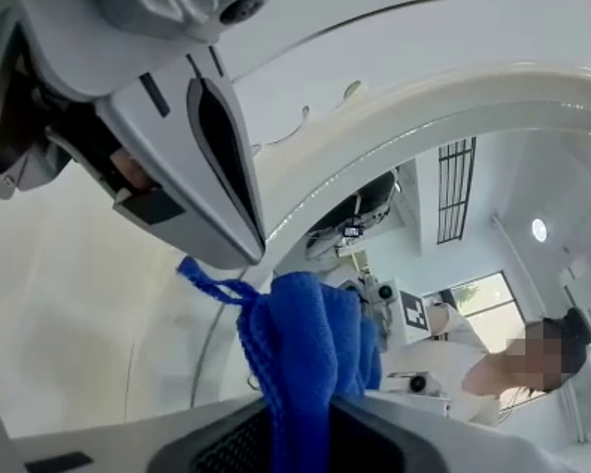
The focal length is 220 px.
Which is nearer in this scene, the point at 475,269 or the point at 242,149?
the point at 242,149

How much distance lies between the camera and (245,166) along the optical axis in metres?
0.114

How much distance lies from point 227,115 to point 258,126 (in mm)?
237

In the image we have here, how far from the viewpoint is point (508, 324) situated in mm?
3995

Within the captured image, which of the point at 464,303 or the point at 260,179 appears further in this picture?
the point at 464,303

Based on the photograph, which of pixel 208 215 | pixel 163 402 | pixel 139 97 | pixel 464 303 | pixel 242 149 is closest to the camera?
pixel 139 97

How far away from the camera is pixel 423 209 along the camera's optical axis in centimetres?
461.7

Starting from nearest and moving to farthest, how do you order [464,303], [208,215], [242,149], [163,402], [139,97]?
1. [139,97]
2. [208,215]
3. [242,149]
4. [163,402]
5. [464,303]

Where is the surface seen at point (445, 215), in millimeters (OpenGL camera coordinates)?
(3531, 596, -4775)

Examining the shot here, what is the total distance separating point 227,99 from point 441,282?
660.1 cm

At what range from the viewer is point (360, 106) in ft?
0.635

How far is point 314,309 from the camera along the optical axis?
0.298 feet

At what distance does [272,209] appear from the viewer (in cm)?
20.0

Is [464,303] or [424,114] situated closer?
[424,114]

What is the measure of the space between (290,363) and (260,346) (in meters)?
0.016

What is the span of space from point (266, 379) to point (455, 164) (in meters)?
5.068

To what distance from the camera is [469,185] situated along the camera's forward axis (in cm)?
410.6

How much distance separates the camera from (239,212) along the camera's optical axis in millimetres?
100

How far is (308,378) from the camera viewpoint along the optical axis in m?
0.076

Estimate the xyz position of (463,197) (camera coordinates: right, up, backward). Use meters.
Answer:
(3.735, 0.994, -4.380)

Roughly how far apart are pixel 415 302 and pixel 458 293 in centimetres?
659.1

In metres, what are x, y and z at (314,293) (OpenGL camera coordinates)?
(0.008, -0.024, -0.094)

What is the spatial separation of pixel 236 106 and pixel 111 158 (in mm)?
74
